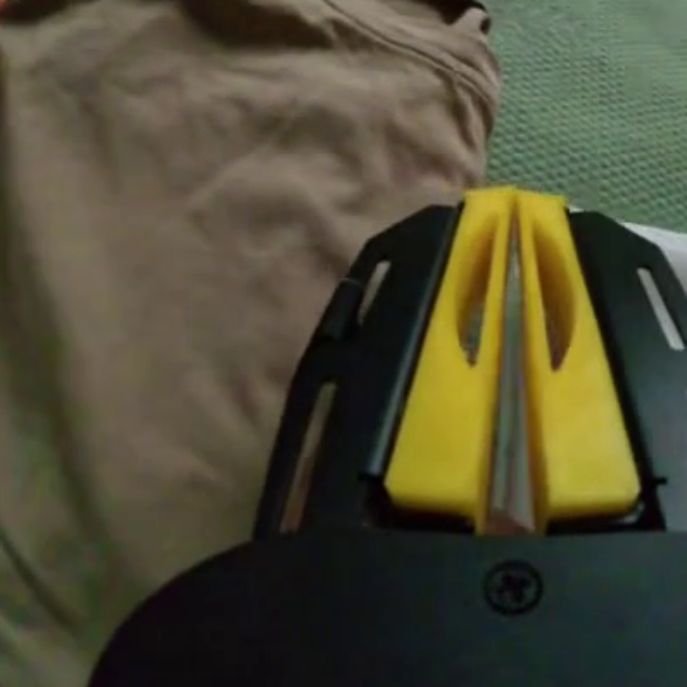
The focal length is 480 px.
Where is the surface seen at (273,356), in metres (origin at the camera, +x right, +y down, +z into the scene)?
(-0.027, 0.005, 0.193)

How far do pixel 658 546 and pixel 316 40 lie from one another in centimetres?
23.7

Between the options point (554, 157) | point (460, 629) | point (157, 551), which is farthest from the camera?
point (554, 157)

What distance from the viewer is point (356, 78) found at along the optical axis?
0.202 m

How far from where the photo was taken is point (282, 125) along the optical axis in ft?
0.657

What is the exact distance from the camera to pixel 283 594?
5.9 cm

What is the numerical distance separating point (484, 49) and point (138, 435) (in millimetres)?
236

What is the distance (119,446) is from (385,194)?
0.481ft

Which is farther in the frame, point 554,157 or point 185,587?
point 554,157

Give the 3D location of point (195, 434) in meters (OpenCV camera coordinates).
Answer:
(-0.057, 0.035, 0.187)

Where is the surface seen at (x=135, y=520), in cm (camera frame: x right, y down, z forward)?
(-8.1, 6.8, 18.0)

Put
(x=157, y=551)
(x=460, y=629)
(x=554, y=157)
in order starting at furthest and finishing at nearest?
1. (x=554, y=157)
2. (x=157, y=551)
3. (x=460, y=629)

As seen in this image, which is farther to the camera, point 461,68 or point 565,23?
point 565,23

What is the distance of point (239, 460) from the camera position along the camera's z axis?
0.189 m

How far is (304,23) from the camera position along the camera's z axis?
0.202m

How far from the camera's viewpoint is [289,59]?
0.675 ft

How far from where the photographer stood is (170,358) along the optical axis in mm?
190

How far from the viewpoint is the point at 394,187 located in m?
0.202

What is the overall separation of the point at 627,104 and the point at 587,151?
5.9cm

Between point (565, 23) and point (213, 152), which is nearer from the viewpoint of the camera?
point (213, 152)

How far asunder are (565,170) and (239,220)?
190 mm

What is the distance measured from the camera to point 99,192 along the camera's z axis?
191 millimetres
